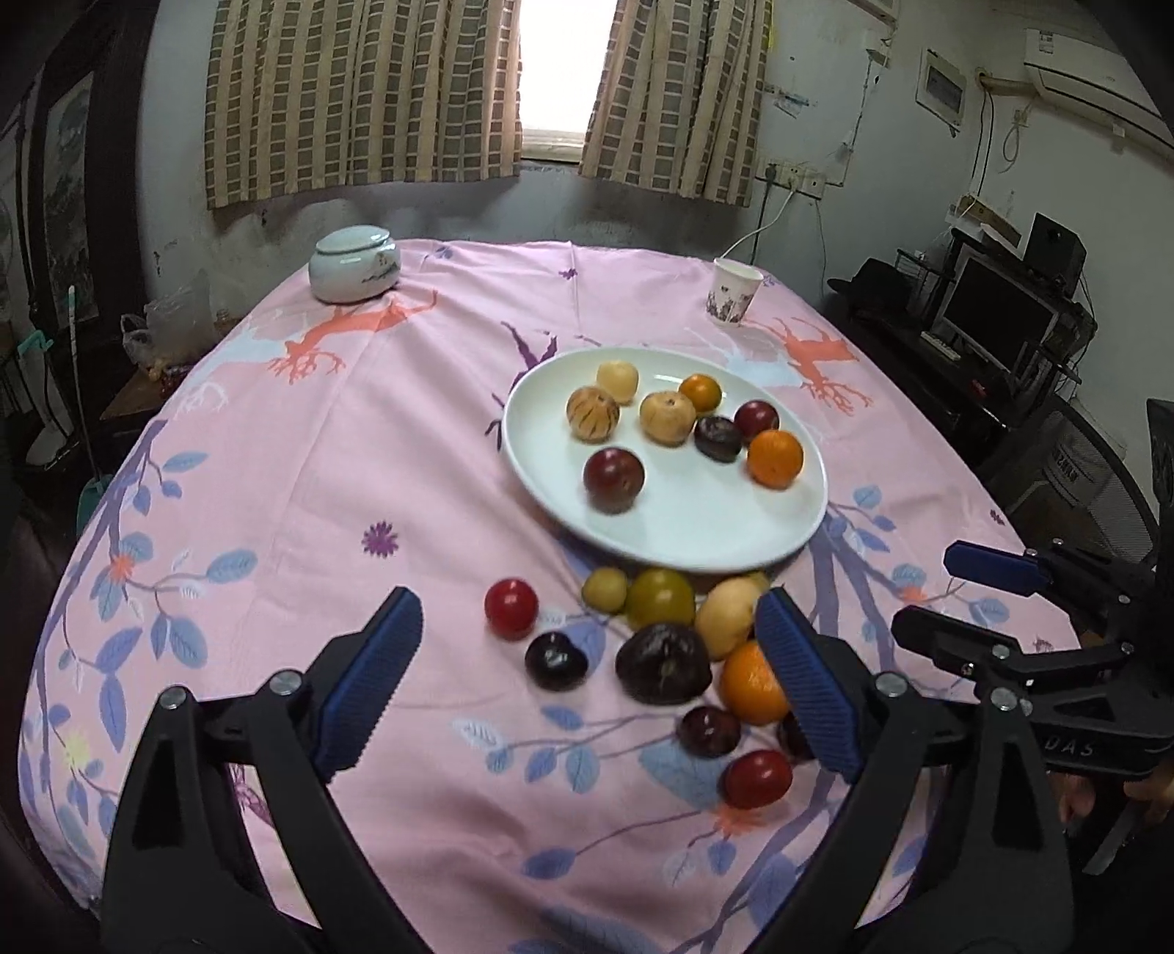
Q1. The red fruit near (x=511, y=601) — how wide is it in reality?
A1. 28 mm

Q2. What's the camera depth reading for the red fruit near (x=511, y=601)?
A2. 225 mm

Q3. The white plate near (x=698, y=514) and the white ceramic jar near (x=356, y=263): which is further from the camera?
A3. The white ceramic jar

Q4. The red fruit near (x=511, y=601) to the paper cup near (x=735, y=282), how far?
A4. 495 mm

